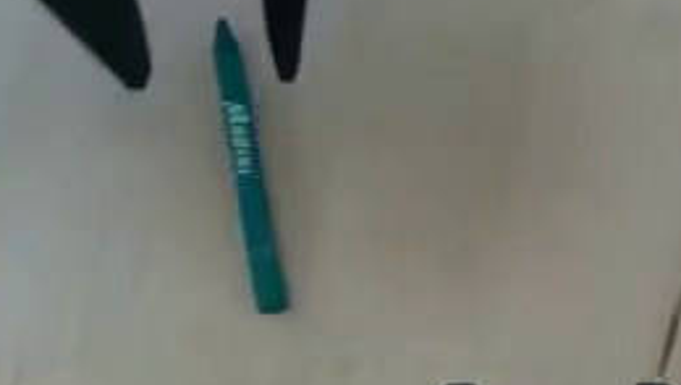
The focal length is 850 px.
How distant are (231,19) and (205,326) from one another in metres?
0.093

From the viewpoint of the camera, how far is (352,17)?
0.852ft

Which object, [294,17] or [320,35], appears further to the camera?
[320,35]

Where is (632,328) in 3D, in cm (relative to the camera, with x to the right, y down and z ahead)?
(7.6, 3.5, 21.1)

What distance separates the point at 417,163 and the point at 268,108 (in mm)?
48

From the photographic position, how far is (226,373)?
0.233 meters

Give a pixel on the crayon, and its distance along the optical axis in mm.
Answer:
(247, 166), 248 mm

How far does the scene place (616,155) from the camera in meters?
0.227

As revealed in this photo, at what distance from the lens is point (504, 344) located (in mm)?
217

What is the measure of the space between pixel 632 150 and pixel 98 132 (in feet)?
0.508

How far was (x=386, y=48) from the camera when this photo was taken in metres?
0.254

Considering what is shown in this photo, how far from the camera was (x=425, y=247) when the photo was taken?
231 millimetres

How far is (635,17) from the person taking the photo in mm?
239

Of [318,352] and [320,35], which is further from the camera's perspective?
[320,35]

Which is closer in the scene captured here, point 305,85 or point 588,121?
point 588,121

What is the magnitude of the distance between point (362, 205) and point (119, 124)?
0.078 m

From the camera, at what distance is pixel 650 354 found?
0.207 meters

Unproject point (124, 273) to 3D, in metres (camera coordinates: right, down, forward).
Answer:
(-0.060, 0.024, 0.250)
